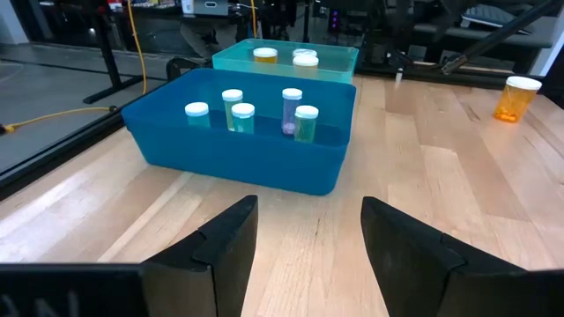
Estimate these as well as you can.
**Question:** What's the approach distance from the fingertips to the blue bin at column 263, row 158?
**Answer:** 18.6 cm

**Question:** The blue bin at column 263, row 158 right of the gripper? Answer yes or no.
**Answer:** no

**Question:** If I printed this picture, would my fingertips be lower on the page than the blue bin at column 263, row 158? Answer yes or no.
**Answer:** yes

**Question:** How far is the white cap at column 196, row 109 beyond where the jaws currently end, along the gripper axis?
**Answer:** 24.2 cm

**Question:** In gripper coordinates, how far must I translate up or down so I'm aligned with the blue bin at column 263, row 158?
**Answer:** down: 4.4 cm

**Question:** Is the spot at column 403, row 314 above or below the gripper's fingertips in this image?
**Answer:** below

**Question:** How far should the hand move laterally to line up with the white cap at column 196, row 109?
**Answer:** left: 11.5 cm

